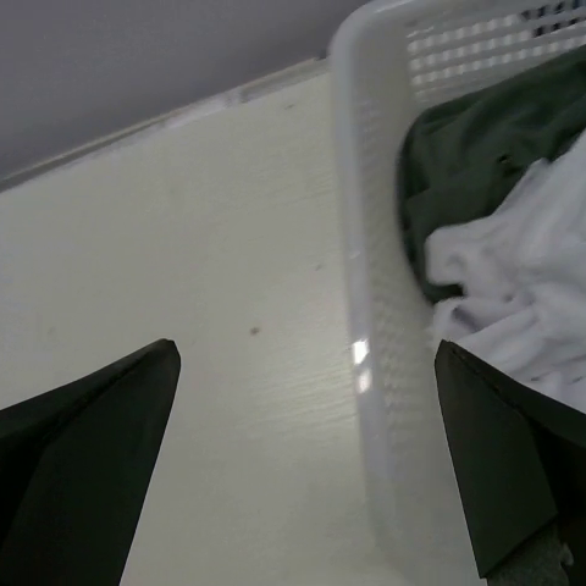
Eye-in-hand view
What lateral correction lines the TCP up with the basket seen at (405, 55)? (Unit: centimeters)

right: 6.1 centimeters

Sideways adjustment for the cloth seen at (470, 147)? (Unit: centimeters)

right: 9.8 centimeters

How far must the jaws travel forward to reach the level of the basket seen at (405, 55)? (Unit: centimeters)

~26.5 centimeters

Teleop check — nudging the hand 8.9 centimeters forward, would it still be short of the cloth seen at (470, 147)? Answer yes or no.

yes

